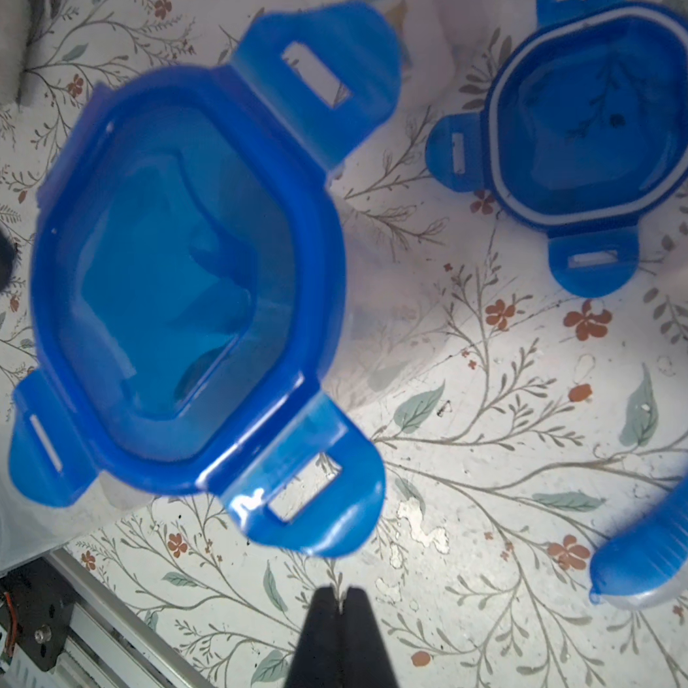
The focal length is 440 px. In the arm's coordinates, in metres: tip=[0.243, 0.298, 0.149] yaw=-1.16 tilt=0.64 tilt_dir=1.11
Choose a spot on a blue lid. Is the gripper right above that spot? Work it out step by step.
Blue lid: at (190, 255)
Going straight down, the gripper lands at: (460, 480)
Offset right in the picture ~ -0.028 m
Offset up in the picture ~ 0.072 m
Picture right, in the arm's axes = (cos(yaw), sin(yaw)) = (cos(-1.16), sin(-1.16)) = (0.399, -0.917)
Picture up, in the arm's axes = (-sin(yaw), cos(yaw)) = (0.917, 0.399)
Move = offset right * picture right + offset up * picture up = -0.028 * (0.399, -0.917) + 0.072 * (0.917, 0.399) = (0.055, 0.054) m
Target = tip + move = (0.243, 0.298) + (0.055, 0.054) = (0.298, 0.352) m
Distance to move = sqrt(0.055**2 + 0.054**2) = 0.077 m
Lined up (within 0.02 m)? 0.077 >= 0.02, so no
